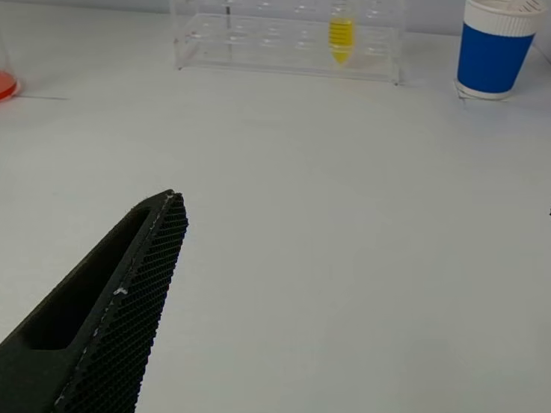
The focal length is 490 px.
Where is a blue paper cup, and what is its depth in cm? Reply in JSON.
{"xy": [499, 30], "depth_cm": 45.0}
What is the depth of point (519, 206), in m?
0.359
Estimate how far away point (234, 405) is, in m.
0.224
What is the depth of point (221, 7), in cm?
65.0
